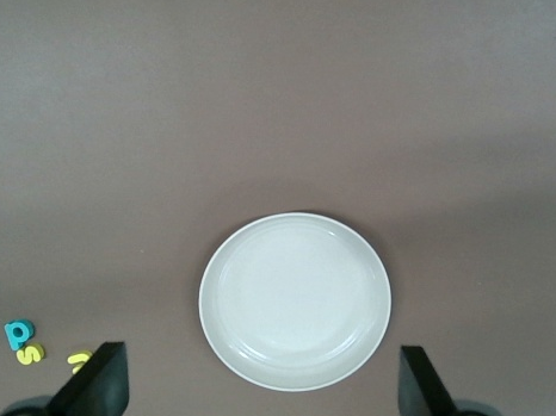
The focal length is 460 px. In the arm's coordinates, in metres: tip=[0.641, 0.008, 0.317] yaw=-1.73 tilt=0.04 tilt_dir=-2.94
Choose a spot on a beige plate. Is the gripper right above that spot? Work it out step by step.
Beige plate: at (295, 299)
Going straight down, the gripper lands at: (279, 197)
Error right in the image ≈ 0.015 m
Error up in the image ≈ -0.112 m
Image right, in the arm's axes = (cos(yaw), sin(yaw)) = (cos(-1.73), sin(-1.73)) = (-0.159, -0.987)
Image up, in the arm's axes = (-sin(yaw), cos(yaw)) = (0.987, -0.159)
Move = error right · image right + error up · image up = 0.015 · (-0.159, -0.987) + (-0.112) · (0.987, -0.159) = (-0.113, 0.003) m
Target = tip + move = (0.641, 0.008) + (-0.113, 0.003) = (0.528, 0.011) m
Distance to move = √((-0.113)² + 0.003²) = 0.113 m
Lined up (within 0.02 m)? 0.113 ≥ 0.02, so no
